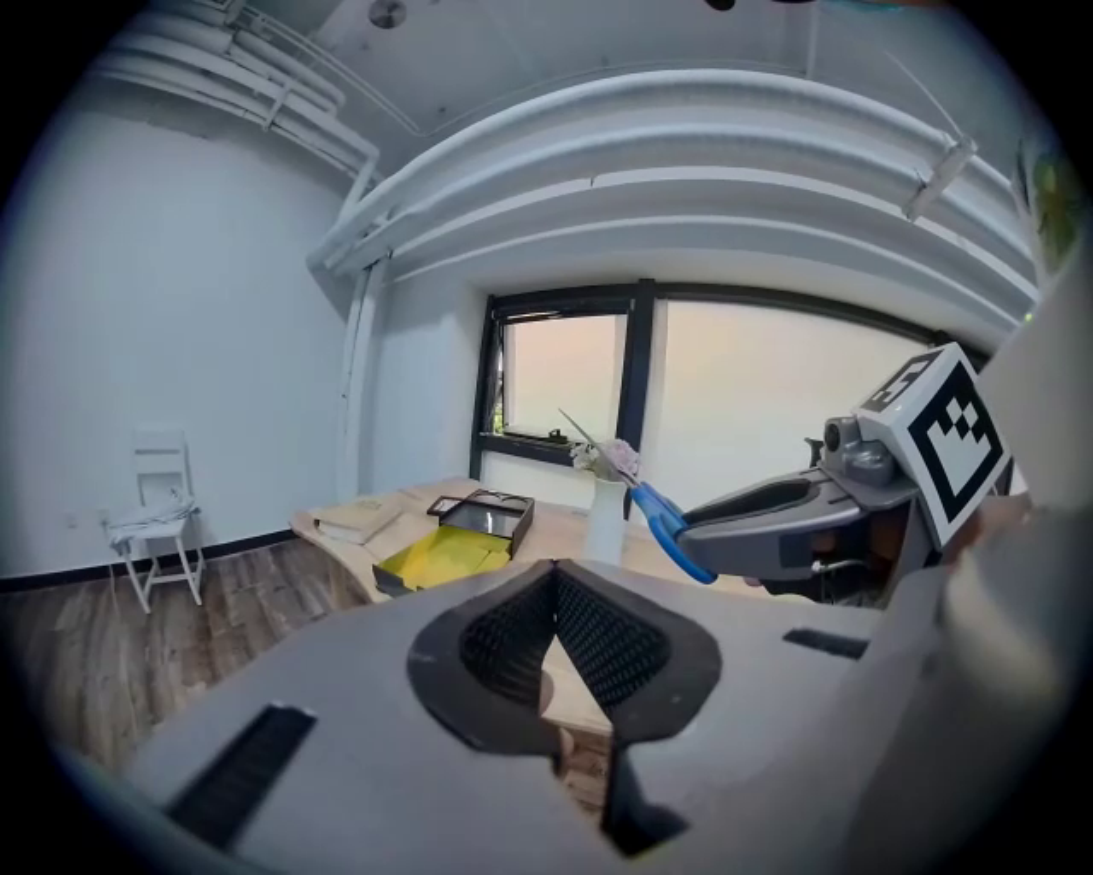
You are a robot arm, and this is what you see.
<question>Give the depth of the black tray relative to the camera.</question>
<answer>Around 711 mm</answer>
